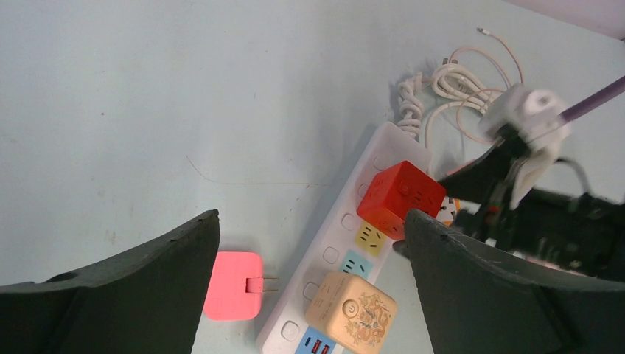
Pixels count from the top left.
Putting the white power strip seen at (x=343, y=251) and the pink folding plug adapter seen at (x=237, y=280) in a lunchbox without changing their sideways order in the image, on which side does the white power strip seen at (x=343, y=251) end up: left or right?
right
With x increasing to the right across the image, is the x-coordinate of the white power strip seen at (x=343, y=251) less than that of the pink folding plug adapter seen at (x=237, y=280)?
no
